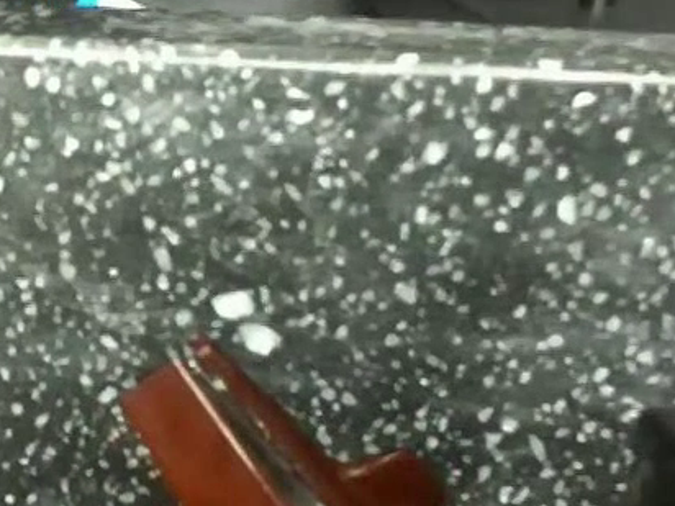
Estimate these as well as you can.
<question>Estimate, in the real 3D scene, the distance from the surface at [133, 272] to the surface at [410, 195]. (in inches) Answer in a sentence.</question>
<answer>It's about 2 in.</answer>
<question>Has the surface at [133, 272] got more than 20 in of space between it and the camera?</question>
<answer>No.</answer>
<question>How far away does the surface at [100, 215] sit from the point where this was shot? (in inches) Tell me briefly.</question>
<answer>Depth: 8 in.</answer>
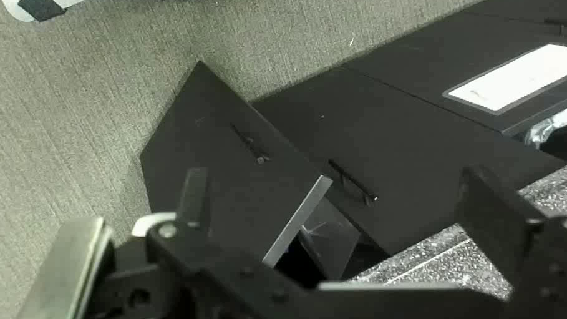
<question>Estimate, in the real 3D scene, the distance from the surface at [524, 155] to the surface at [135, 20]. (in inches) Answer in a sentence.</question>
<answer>It's about 36 in.</answer>
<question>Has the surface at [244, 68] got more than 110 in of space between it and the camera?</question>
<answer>No.</answer>
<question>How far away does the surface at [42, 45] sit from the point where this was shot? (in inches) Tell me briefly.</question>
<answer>Depth: 43 in.</answer>
